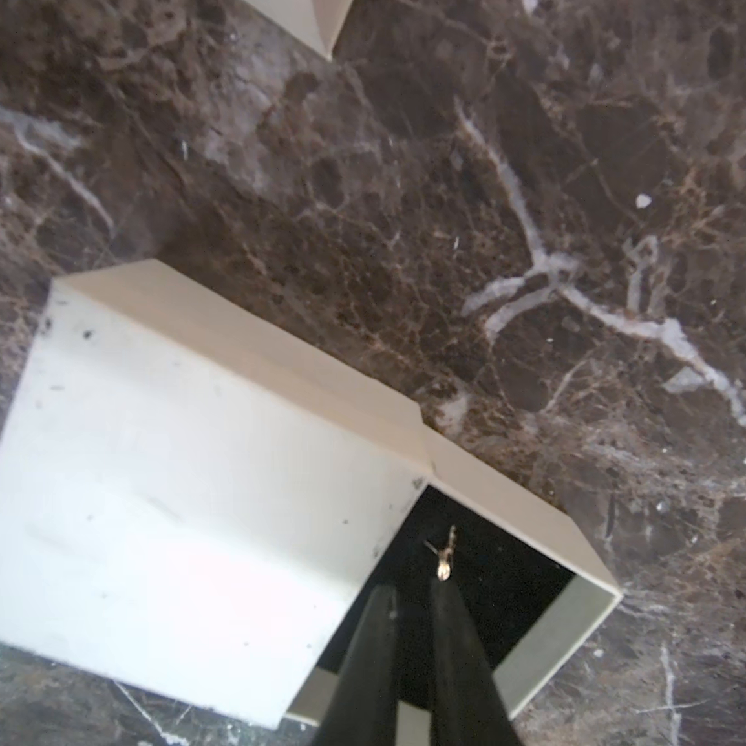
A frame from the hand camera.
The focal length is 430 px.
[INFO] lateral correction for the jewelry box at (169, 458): left
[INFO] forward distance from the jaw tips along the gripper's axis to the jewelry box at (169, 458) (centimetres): 0.7
